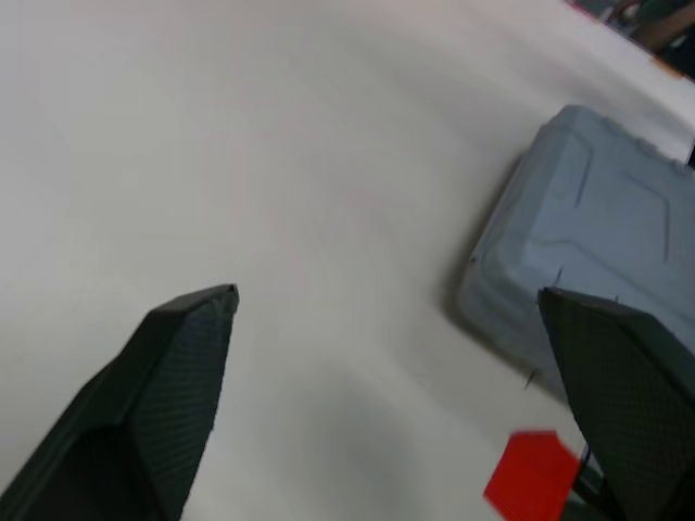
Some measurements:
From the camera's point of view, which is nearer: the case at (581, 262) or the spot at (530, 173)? the case at (581, 262)
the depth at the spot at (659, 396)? 6.2 centimeters
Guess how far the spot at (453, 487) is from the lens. 14.9 centimeters
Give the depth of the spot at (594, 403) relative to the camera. 7.8 centimeters
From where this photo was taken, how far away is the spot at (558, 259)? 18.6 centimeters
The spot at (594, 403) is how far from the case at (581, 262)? 12.9 centimeters
